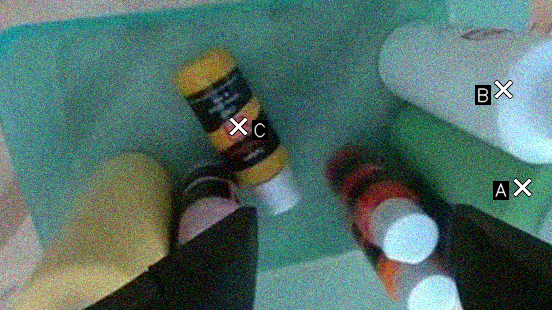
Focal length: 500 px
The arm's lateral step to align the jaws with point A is 2.8 inches to the right.
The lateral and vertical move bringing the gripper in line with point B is 2.2 inches to the right and 0.5 inches up.
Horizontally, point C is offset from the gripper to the left.
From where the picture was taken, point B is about 7.0 inches away.
